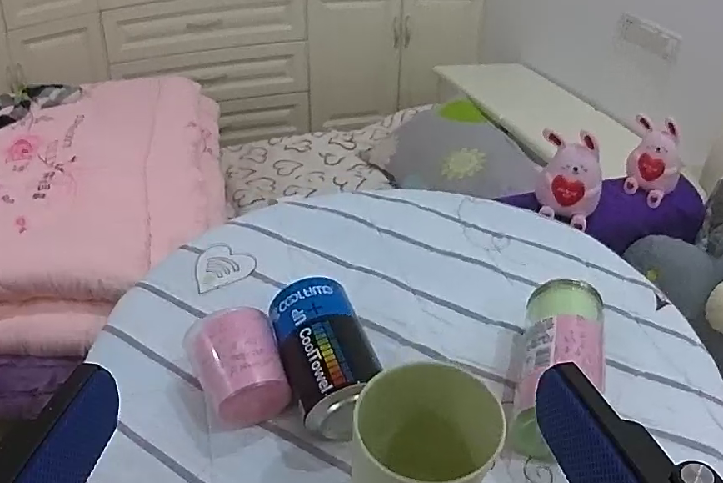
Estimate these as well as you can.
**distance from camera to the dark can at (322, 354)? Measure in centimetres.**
It's about 34.2 centimetres away.

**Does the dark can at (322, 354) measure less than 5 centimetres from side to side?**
No.

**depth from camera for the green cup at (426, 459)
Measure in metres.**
Looks like 0.309 metres.

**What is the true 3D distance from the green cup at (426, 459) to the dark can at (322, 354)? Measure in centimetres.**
Best guess: 10.1 centimetres.

